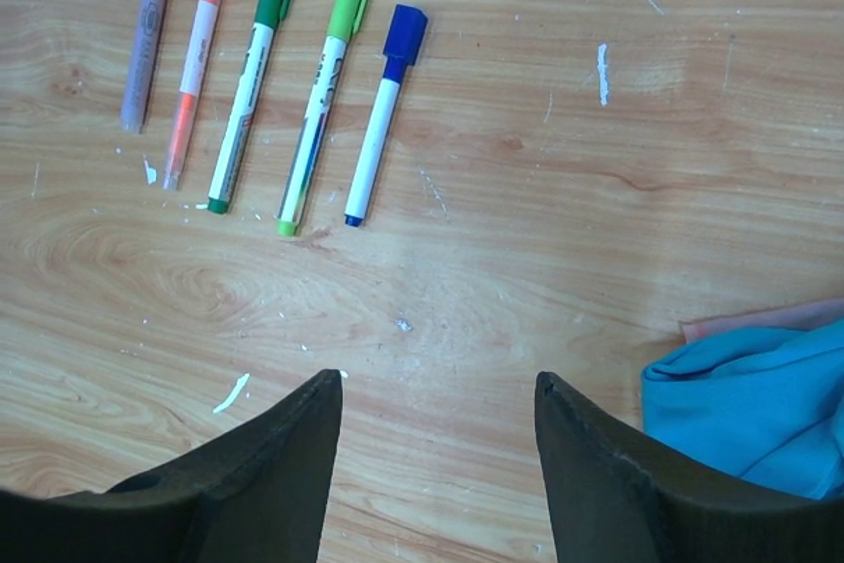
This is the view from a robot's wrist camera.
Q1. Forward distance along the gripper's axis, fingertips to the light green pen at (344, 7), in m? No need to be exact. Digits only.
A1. 0.20

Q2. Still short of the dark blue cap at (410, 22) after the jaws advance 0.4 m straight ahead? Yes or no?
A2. no

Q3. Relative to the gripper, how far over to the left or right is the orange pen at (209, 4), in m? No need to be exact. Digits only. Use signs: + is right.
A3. -0.12

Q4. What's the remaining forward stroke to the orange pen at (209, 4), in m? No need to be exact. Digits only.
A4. 0.23

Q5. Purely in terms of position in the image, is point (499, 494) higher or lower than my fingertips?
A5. lower

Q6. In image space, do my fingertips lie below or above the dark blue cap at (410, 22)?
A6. below

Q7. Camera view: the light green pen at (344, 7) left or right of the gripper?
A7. left

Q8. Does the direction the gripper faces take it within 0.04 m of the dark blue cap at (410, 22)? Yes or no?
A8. yes

